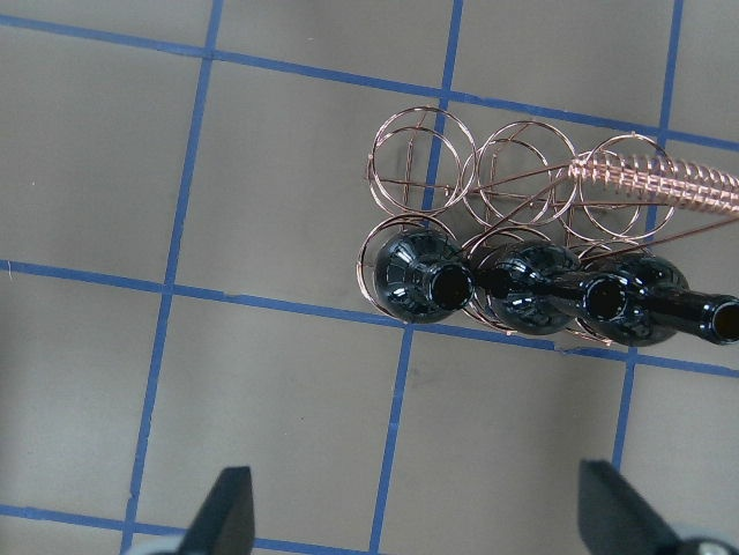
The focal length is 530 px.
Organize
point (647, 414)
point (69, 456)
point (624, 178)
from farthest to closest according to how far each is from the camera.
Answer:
1. point (647, 414)
2. point (69, 456)
3. point (624, 178)

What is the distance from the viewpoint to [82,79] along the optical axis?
52.7 cm

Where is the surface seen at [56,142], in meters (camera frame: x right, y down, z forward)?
(-0.316, -0.129, 0.525)

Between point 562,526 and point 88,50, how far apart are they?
0.682m

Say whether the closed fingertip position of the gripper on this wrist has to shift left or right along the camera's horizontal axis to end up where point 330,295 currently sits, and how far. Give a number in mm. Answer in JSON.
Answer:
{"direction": "left", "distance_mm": 57}

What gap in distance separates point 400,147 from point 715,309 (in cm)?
33.2

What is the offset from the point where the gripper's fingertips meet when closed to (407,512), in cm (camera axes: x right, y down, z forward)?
(2.0, 18.3, 38.2)

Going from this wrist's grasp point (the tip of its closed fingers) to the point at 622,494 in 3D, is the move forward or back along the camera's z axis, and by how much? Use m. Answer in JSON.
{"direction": "back", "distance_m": 0.036}

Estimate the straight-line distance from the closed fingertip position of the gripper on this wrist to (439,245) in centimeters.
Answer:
23.4

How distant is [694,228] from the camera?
0.563m

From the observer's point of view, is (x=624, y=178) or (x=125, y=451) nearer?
(x=624, y=178)

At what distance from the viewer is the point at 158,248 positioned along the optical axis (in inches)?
20.87

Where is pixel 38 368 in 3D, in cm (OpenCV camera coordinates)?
(-33.1, 9.3, 52.2)

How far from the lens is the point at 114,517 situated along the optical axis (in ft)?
1.721

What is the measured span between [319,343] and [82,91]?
0.343 meters

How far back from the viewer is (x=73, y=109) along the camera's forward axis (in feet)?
1.726

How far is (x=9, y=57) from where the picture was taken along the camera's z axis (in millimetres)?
522

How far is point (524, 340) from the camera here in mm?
550

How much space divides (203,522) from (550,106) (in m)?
0.542

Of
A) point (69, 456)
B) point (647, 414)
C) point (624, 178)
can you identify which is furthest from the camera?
point (647, 414)

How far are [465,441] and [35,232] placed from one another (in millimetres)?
477

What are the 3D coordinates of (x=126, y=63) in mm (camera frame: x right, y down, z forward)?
(-249, -210, 529)

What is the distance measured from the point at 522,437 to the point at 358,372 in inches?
7.18

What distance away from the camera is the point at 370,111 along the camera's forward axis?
544mm

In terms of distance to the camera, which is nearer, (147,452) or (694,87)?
(147,452)

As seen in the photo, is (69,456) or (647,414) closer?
(69,456)

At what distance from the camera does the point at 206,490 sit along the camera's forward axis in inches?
20.89
